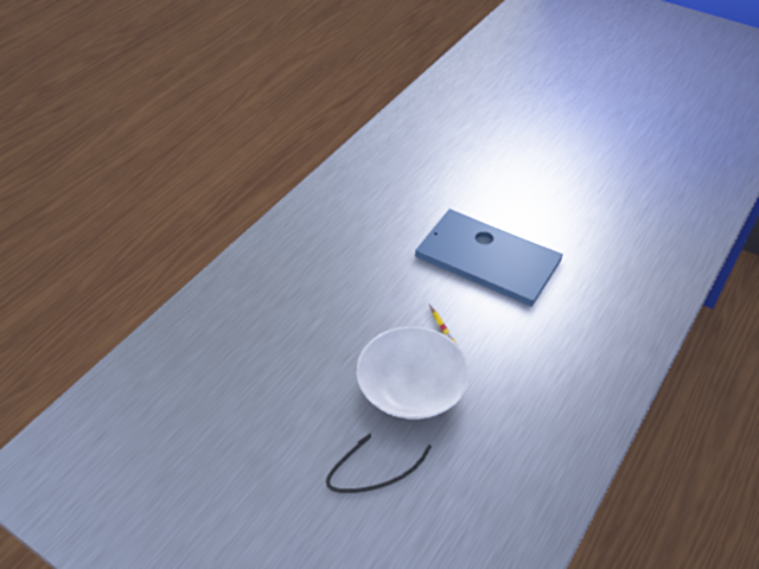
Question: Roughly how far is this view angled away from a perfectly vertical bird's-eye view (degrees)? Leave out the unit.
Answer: 42

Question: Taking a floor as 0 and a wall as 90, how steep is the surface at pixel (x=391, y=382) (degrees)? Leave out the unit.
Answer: 1

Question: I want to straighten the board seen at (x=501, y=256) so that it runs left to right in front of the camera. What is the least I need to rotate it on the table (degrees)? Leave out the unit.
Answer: 31

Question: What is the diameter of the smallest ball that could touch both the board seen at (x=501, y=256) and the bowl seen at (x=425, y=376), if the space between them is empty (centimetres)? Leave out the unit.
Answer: 14.7

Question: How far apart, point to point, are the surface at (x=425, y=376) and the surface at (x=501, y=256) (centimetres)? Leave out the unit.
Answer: 25.4

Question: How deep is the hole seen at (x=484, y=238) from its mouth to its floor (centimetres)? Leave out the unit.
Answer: 1.1

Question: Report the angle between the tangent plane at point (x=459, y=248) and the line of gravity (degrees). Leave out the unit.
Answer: 90

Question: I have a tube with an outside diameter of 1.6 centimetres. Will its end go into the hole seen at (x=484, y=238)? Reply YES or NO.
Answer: YES

